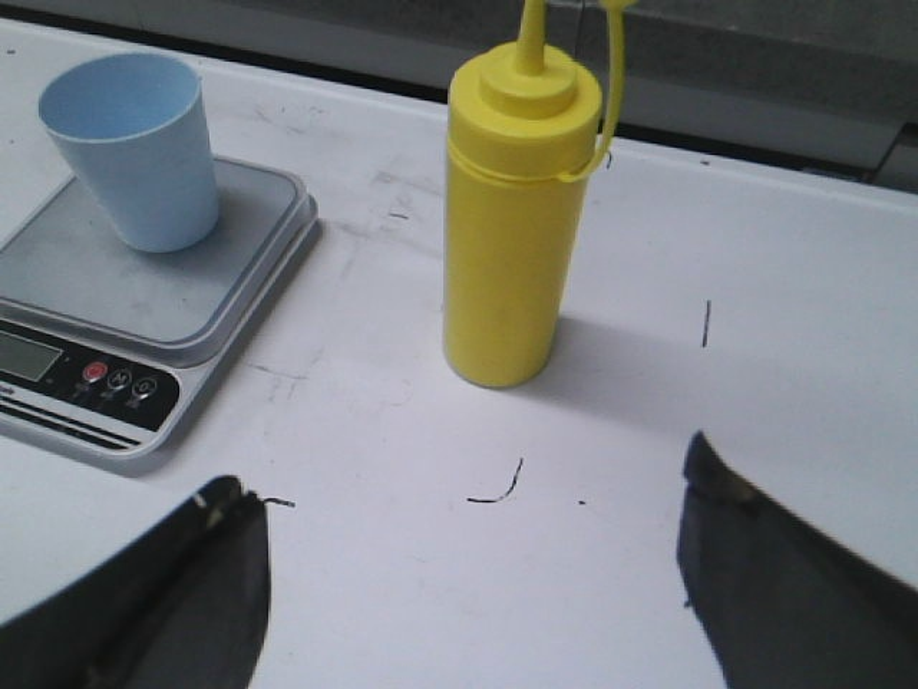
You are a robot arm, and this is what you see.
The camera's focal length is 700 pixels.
<question>If something is placed just right of the bottle at (524, 154) in the picture, is it on the side of the bottle at (524, 154) that faces the cup?</question>
<answer>no</answer>
<question>To reach the cup starting at the bottle at (524, 154), which would be the wrong way to move in the image, left or right?</question>
<answer>right</answer>
